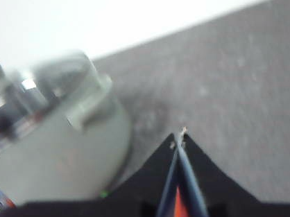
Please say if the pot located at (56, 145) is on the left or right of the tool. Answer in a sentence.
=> To line up with the pot located at (56, 145), the gripper must shift left.
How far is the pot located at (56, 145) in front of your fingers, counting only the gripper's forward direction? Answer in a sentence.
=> The remaining forward travel before the fingers are even with the pot located at (56, 145) is 6.7 inches.
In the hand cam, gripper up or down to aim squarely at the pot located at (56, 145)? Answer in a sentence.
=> In the gripper's camera frame, the direction toward the pot located at (56, 145) is down.
